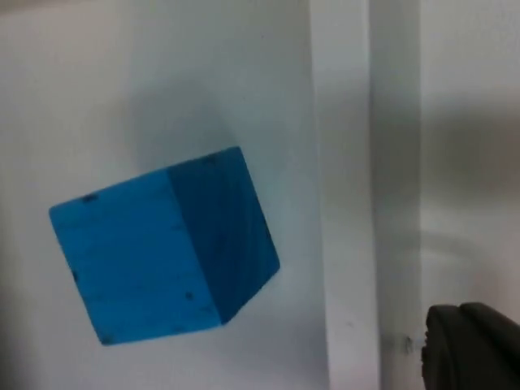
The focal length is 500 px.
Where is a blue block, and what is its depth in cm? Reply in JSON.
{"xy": [156, 252], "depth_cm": 15.2}
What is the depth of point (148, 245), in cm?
15.2
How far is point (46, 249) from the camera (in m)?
0.24
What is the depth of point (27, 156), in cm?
22.7
